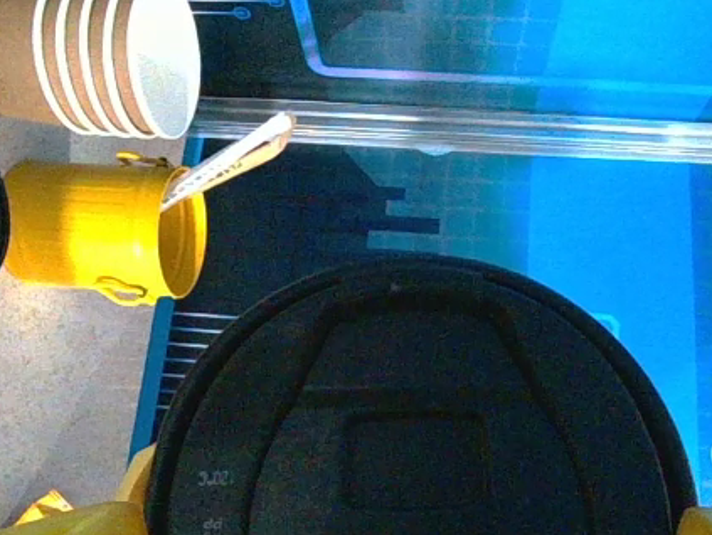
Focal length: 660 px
<question>Of the spot at <322, 295> and the spot at <633, 69>, is the latter farther from the camera?
[A] No
[B] Yes</question>
<answer>[B]</answer>
<question>What's the depth to the spot at <451, 465>?
[A] 2.3 centimeters
[B] 3.6 centimeters
[C] 5.8 centimeters
[D] 9.1 centimeters</question>
<answer>[D]</answer>
<question>Give me the range from the camera to the spot at <495, 90>.
[A] 156.7 centimeters
[B] 75.6 centimeters</question>
<answer>[B]</answer>
<question>Could you estimate how far the spot at <347, 503> is from the camera?
[A] 9.0 centimeters
[B] 6.0 centimeters</question>
<answer>[A]</answer>
<question>How far does the camera sit from the spot at <596, 14>?
[A] 24.7 centimeters
[B] 99.0 centimeters
[C] 62.4 centimeters
[D] 39.3 centimeters</question>
<answer>[C]</answer>
